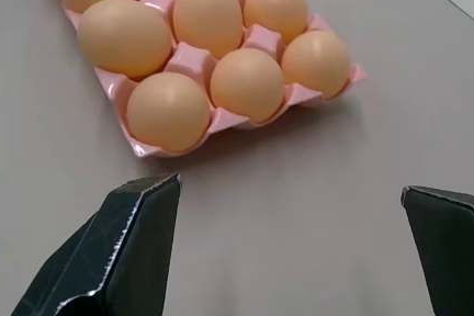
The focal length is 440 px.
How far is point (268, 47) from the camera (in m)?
0.251
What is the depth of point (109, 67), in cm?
22.2
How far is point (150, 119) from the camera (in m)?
0.203
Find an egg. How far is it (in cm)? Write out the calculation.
Position in the image: (125, 37)
Endpoints: (78, 24), (170, 48)
Span in pixels = √((170 - 78)² + (48 - 24)²) = 95 px
True span ≈ 4.7 cm
Distance from the camera = focal length × true span / span in pixels = 440 × 4.7 / 95 = 21.8 cm
